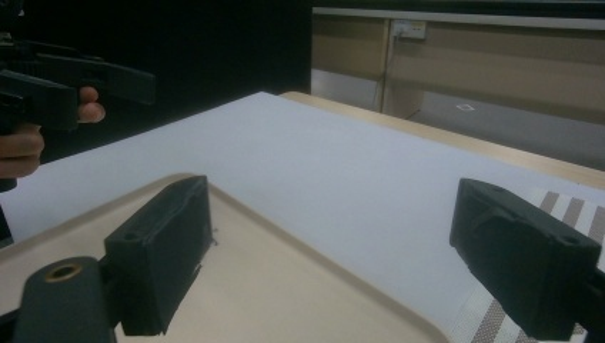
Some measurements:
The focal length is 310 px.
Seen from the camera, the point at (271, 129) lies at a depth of 54.2 centimetres.
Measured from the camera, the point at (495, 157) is 46.2 centimetres away.
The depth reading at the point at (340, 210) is 35.4 centimetres.
